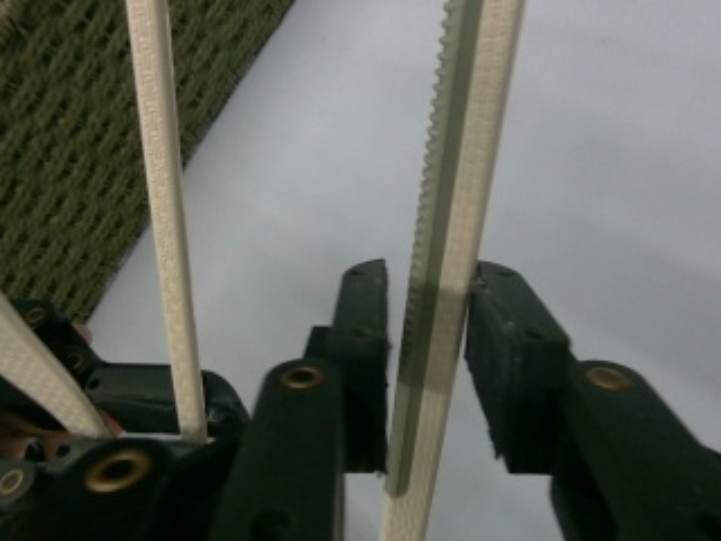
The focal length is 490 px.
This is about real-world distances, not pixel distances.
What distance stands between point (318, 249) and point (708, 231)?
17.2 cm

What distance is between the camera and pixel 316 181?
27.1 cm

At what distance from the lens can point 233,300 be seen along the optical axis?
27.8cm

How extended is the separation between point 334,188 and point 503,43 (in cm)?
19.7

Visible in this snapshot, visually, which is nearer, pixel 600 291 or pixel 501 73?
pixel 501 73

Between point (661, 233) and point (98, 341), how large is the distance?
32.6cm

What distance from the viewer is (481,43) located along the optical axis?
0.071 meters

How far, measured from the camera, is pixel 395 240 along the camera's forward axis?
0.775 feet

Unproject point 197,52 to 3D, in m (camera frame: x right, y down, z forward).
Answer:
(-0.096, -0.129, 0.294)

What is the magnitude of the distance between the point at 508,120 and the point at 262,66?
17.4cm

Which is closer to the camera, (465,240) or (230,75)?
(465,240)

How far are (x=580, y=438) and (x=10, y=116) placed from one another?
29.1 centimetres

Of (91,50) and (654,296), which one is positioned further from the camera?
(91,50)

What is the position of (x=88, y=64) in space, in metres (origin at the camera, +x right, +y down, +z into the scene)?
(-0.140, -0.107, 0.259)

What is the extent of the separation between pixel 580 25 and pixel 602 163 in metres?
0.071

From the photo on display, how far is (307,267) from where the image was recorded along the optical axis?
259 mm

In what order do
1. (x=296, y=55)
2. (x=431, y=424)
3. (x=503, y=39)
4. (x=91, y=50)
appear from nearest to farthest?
(x=503, y=39) → (x=431, y=424) → (x=91, y=50) → (x=296, y=55)

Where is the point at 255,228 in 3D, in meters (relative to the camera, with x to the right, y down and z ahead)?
(-0.059, -0.024, 0.284)

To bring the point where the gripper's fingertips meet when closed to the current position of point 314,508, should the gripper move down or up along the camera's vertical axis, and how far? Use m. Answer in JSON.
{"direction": "down", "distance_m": 0.017}

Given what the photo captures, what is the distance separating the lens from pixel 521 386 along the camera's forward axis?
0.072 metres

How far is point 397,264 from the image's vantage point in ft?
0.761

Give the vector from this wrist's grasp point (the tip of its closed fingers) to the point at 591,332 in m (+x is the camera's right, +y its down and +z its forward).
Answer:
(0.073, 0.017, 0.071)

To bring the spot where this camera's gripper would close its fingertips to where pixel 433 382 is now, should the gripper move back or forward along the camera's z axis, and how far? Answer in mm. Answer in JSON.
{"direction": "back", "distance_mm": 18}

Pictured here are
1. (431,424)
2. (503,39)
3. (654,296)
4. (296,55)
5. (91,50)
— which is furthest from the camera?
(296,55)

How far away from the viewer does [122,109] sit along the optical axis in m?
0.282

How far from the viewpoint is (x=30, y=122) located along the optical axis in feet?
0.839

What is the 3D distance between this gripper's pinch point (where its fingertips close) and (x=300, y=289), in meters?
0.152
